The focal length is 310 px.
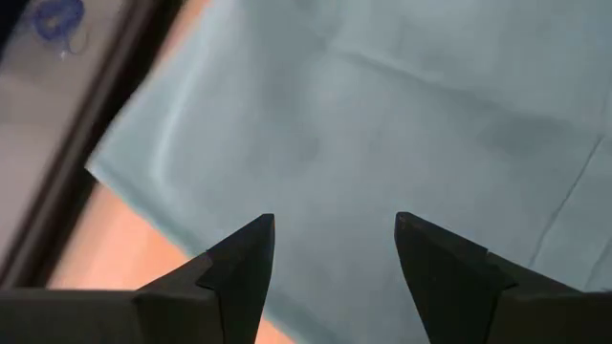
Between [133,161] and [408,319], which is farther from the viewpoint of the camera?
[133,161]

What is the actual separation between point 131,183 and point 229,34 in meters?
0.107

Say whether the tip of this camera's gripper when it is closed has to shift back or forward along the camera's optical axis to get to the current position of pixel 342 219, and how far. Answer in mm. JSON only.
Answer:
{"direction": "forward", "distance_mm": 33}

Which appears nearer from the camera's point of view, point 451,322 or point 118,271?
point 451,322

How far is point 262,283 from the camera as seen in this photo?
0.289 feet

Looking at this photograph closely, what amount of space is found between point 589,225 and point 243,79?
0.169 meters

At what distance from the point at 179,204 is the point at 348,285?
10.2cm

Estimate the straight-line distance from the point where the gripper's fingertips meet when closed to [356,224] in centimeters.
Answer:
3.3

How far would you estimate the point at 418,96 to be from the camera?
5.55 inches

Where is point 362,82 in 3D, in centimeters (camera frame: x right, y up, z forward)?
(2.6, 4.5, 15.1)

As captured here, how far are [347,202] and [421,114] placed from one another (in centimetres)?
5.2

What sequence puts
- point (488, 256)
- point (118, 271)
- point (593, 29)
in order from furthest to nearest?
point (118, 271) > point (593, 29) > point (488, 256)

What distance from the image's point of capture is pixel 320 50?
0.527 feet

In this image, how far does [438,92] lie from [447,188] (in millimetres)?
44

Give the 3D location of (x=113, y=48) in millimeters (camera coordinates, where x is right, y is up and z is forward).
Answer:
(-120, 78, 188)

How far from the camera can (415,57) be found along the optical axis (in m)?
0.144

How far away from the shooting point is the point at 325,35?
161 mm

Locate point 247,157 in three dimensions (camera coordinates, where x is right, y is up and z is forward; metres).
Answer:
(-0.032, 0.010, 0.164)

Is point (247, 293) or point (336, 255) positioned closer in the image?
point (247, 293)

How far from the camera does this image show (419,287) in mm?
89

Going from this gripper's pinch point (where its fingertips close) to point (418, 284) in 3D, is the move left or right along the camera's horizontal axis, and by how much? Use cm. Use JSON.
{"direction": "right", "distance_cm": 2.2}

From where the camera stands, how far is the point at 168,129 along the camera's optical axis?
0.184 meters

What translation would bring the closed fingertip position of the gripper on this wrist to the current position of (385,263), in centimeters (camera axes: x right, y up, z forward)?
(2.3, -1.9, 2.4)

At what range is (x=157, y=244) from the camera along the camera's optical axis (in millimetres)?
173

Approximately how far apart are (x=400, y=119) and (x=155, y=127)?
143 mm

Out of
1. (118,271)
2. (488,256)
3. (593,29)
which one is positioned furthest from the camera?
(118,271)

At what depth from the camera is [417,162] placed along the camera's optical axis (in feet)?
0.447
